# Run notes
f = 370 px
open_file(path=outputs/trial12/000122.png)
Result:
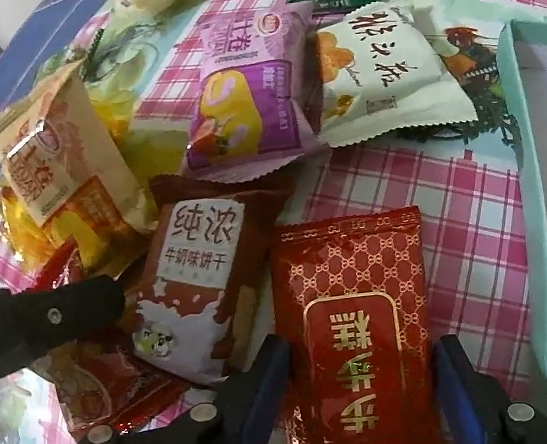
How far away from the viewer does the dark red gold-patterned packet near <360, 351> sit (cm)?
The camera is 10.9 cm from the dark red gold-patterned packet near <360, 351>.
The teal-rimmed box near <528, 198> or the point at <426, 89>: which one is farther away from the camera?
Probably the point at <426, 89>.
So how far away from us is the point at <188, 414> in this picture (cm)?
7.7 cm, roughly.
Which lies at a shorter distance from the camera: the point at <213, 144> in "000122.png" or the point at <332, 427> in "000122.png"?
Looks like the point at <332, 427> in "000122.png".
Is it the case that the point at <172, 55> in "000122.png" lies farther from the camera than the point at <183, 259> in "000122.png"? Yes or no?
yes
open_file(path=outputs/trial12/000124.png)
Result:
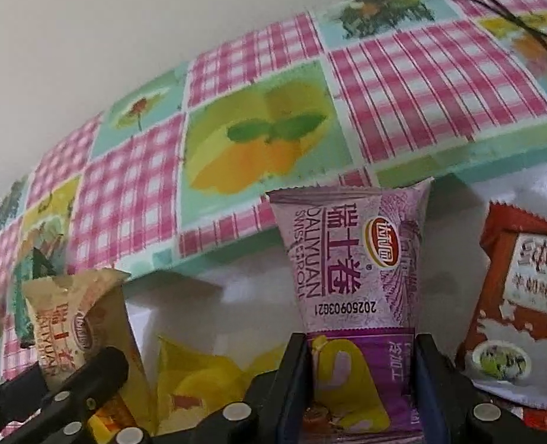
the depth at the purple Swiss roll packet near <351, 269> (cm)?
Maybe 11.1 cm.
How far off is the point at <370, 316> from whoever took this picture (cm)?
Estimated at 10.3 cm.
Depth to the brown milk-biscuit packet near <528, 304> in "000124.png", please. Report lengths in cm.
Depth: 10.3 cm.
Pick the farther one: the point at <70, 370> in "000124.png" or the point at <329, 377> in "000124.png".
My answer is the point at <70, 370> in "000124.png".
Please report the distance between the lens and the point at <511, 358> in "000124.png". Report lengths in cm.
The depth is 9.6 cm.
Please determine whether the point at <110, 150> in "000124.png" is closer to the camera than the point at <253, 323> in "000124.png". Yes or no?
no
